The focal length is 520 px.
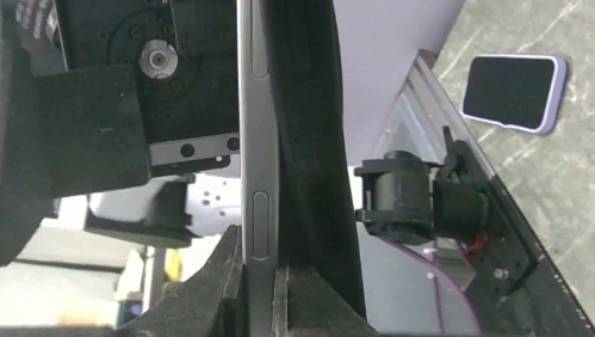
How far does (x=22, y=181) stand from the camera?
15.7 centimetres

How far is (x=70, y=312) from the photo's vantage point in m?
2.840

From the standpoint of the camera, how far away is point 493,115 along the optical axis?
0.576 m

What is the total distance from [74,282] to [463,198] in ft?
10.590

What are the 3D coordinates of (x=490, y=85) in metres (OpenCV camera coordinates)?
(0.217, -0.093, 0.586)

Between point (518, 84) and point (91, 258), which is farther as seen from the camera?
point (91, 258)

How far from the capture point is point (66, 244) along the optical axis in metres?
3.273

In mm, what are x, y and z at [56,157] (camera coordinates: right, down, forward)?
(-95, -4, 202)

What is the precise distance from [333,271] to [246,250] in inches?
0.82

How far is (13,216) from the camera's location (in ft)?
0.474

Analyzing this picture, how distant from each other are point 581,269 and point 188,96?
0.389 meters

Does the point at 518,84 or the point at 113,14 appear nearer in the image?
the point at 113,14

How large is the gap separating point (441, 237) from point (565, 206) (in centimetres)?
13.5

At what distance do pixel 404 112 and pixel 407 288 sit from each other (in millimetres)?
266

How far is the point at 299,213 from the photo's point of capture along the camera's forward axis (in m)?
0.117

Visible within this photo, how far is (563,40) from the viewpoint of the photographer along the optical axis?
505 millimetres

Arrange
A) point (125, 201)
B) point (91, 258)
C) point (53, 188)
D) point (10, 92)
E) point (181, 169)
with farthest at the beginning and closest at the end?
point (91, 258) → point (125, 201) → point (181, 169) → point (53, 188) → point (10, 92)

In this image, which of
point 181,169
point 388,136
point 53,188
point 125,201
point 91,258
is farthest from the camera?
point 91,258

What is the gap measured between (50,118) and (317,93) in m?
0.134

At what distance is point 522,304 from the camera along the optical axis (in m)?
0.506

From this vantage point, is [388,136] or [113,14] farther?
[388,136]

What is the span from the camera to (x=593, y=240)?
1.442 feet

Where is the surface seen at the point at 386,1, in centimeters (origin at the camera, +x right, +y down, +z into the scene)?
(12.4, -23.1, 72.1)
